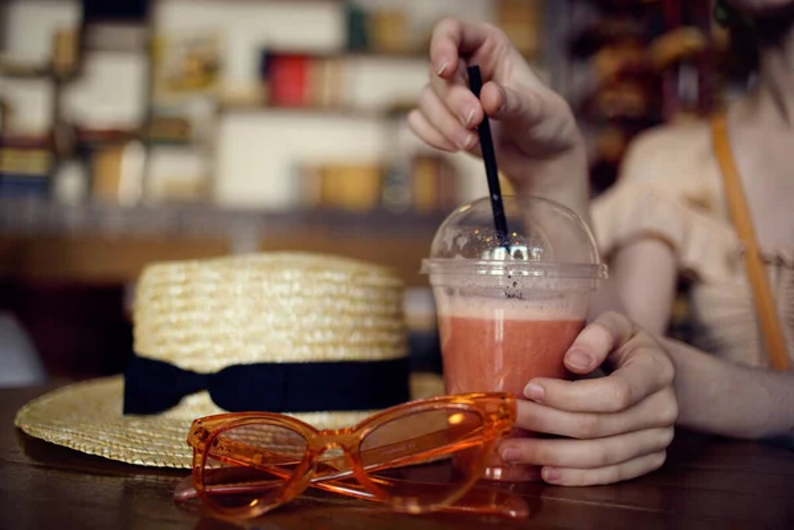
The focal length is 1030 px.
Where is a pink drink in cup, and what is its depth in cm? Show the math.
Pixel: (510, 300)
Endpoints: (486, 477), (526, 199)
Span in pixels = √((526 − 486)² + (477 − 199)²) = 281 px
Physical span ≈ 14.4 cm
Distance = focal length × physical span ÷ span in pixels = 1030 × 14.4 ÷ 281 = 52.8 cm
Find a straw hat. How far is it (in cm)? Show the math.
Pixel: (241, 353)
Endpoints: (15, 420), (400, 305)
Span in pixels = √((400 − 15)² + (420 − 305)²) = 402 px
Physical span ≈ 23.8 cm
Distance = focal length × physical span ÷ span in pixels = 1030 × 23.8 ÷ 402 = 61.0 cm
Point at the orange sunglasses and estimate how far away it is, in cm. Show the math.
Pixel: (355, 457)
Endpoints: (193, 465), (511, 431)
Span in pixels = √((511 − 193)² + (465 − 431)²) = 320 px
Physical span ≈ 15.2 cm
Distance = focal length × physical span ÷ span in pixels = 1030 × 15.2 ÷ 320 = 48.9 cm
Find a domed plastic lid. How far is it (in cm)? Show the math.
Pixel: (523, 247)
Endpoints: (433, 240), (594, 244)
Span in pixels = √((594 − 433)² + (244 − 240)²) = 161 px
Physical span ≈ 8.6 cm
Distance = focal length × physical span ÷ span in pixels = 1030 × 8.6 ÷ 161 = 55.0 cm
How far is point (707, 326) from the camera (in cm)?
84.1
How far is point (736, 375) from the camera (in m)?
0.611
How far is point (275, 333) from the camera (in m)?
0.611
